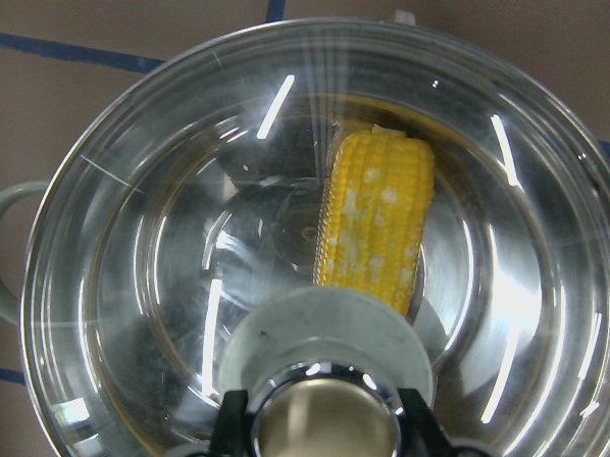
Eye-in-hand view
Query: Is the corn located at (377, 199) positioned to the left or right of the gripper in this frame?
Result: right
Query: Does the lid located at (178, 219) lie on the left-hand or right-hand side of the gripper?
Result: left
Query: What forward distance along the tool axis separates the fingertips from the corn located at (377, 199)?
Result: about 67 millimetres
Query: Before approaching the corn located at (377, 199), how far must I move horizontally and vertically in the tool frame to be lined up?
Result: right: 31 millimetres / up: 74 millimetres
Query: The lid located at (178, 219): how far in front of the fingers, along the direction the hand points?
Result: about 114 millimetres
